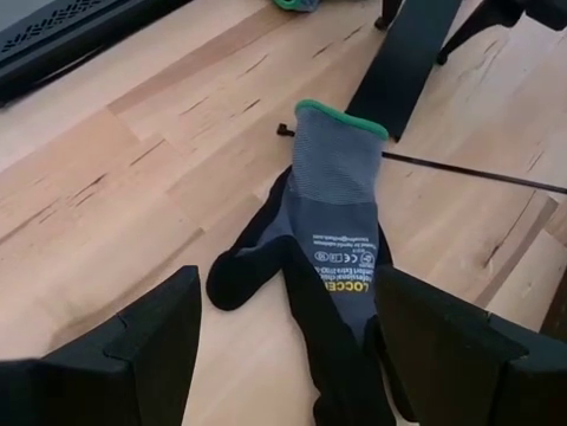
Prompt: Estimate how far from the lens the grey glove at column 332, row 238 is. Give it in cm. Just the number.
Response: 26.1

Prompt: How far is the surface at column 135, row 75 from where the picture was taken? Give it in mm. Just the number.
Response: 306

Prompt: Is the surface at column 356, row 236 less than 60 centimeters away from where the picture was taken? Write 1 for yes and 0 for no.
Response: 1

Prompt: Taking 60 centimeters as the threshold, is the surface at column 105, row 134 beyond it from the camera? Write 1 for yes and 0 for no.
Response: 0

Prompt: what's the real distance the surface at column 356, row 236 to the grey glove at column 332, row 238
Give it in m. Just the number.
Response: 0.017

